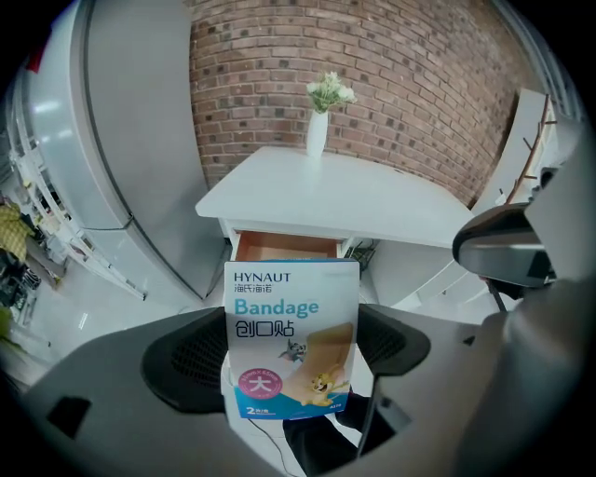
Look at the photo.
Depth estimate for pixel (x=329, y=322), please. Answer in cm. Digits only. 8.7
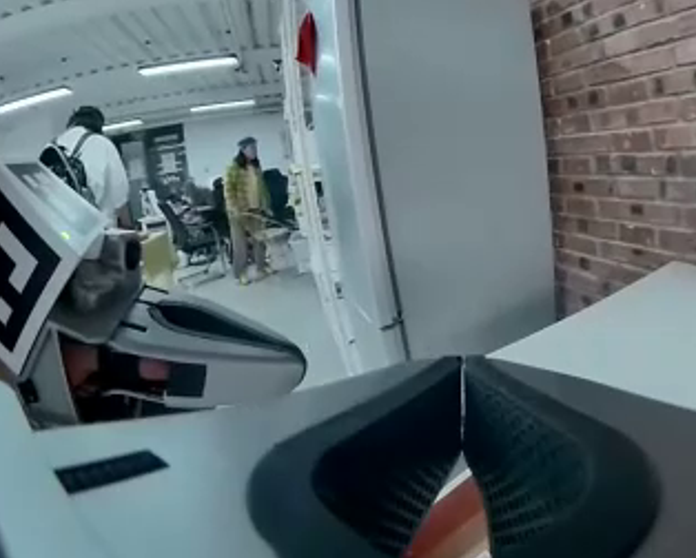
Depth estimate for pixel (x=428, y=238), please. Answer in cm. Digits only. 75.3
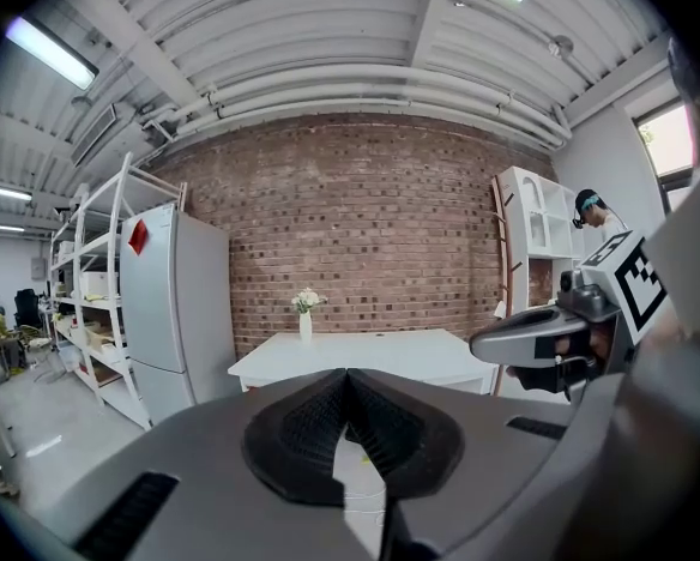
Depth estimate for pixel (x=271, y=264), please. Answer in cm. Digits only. 126.5
